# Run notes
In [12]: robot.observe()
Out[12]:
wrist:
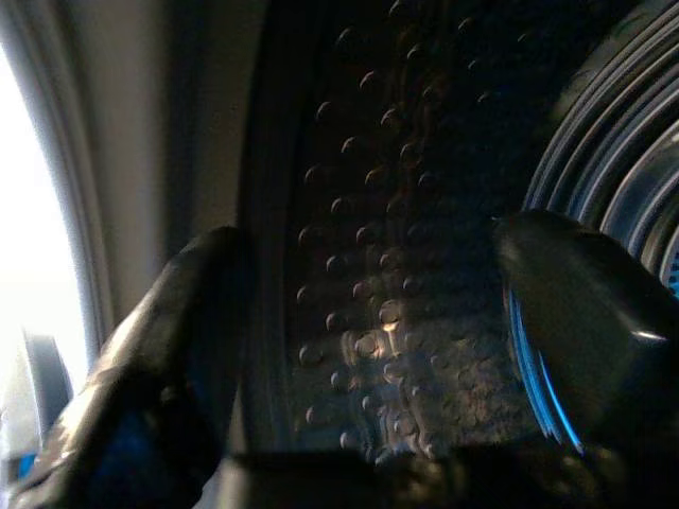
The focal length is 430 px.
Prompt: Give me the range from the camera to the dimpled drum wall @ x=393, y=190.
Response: approx. 0.396 m

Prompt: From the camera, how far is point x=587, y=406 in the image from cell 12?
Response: approx. 0.070 m

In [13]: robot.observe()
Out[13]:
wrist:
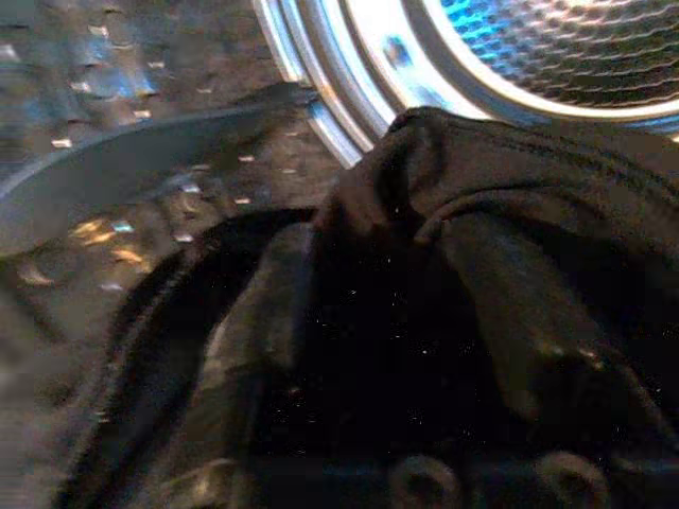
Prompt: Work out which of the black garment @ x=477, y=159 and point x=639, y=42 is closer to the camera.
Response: the black garment @ x=477, y=159

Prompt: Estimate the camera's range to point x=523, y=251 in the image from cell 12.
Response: approx. 0.089 m

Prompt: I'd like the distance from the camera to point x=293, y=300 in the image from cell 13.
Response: approx. 0.070 m

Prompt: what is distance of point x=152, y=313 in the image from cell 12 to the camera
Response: approx. 0.066 m

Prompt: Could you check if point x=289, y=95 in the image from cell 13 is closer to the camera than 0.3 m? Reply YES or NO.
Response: NO

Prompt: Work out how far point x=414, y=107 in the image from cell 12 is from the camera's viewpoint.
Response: approx. 0.370 m

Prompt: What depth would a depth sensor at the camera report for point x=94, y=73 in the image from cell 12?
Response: approx. 0.162 m

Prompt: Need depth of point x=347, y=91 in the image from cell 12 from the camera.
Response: approx. 0.304 m

